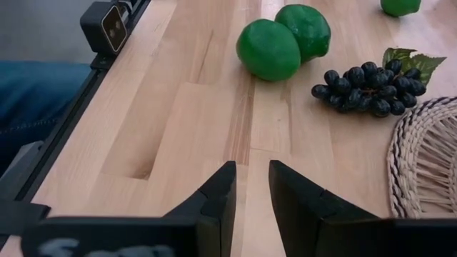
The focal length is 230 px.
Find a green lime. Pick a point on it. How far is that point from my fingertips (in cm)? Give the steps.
Where the fingertips would meet: pixel (251, 169), depth ≈ 10.9 cm
Green lime: pixel (267, 46), depth ≈ 26.2 cm
Ahead = object depth - fingertip depth = 26.2 - 10.9 = 15.3 cm
Right of the fingertips ≈ 3.3 cm
Down from the fingertips ≈ -11.3 cm
Distance = √(ahead² + right² + down²) = √(15.3² + 3.3² + (-11.3)²) = 19.3 cm
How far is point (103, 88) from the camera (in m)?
0.269
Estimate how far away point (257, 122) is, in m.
0.266
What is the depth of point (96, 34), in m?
0.262
